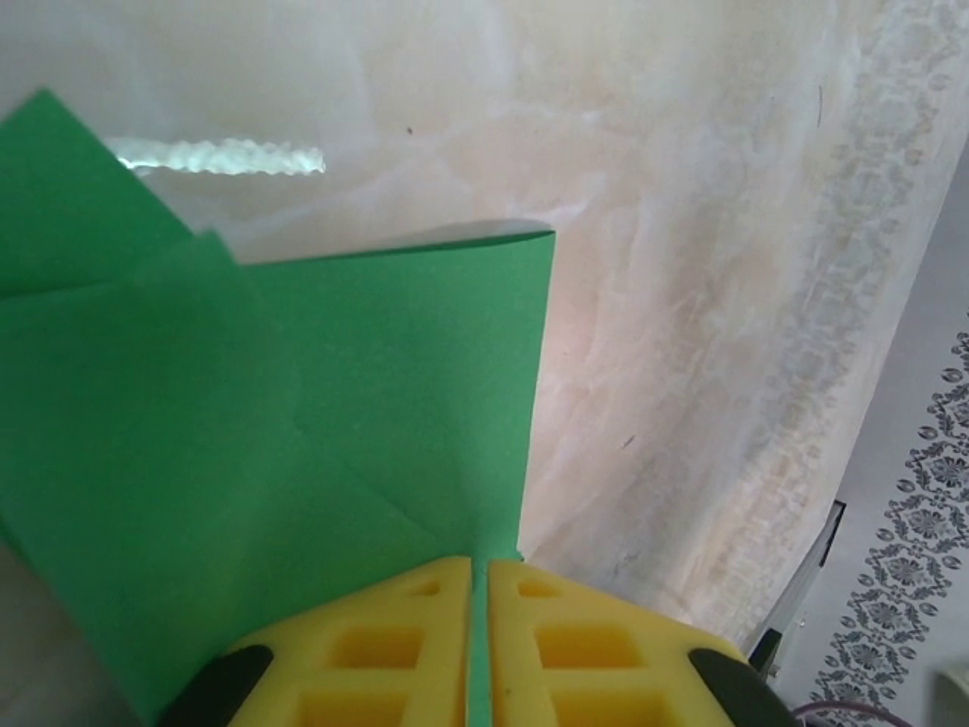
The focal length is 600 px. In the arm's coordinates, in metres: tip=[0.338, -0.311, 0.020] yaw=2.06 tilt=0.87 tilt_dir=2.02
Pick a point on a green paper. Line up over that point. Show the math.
Green paper: at (239, 446)
Where the gripper would land: (460, 573)
Error right in the image ≈ -0.031 m
Error up in the image ≈ 0.040 m
Image right, in the arm's axes = (cos(yaw), sin(yaw)) = (cos(2.06), sin(2.06)) = (-0.470, 0.883)
Image up, in the arm's axes = (-sin(yaw), cos(yaw)) = (-0.883, -0.470)
Move = error right × image right + error up × image up = -0.031 × (-0.470, 0.883) + 0.040 × (-0.883, -0.470) = (-0.021, -0.046) m
Target = tip + move = (0.338, -0.311) + (-0.021, -0.046) = (0.317, -0.357) m
Length of the move = √((-0.021)² + (-0.046)²) = 0.051 m
Lined up already (within 0.02 m)? 0.051 ≥ 0.02, so no
